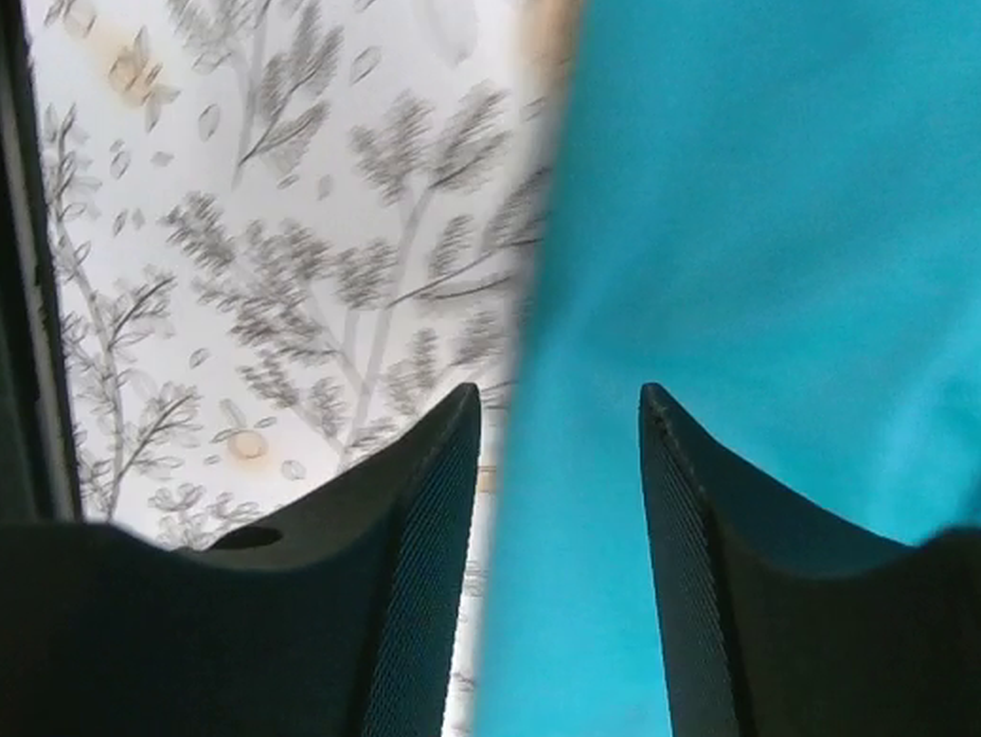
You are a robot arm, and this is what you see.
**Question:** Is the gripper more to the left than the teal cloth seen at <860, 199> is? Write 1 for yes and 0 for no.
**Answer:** 1

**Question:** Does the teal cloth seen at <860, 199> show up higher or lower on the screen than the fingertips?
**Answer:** higher

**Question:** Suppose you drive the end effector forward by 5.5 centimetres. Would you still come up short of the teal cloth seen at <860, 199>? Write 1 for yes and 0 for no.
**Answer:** 0

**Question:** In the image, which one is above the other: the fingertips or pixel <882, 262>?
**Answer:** pixel <882, 262>

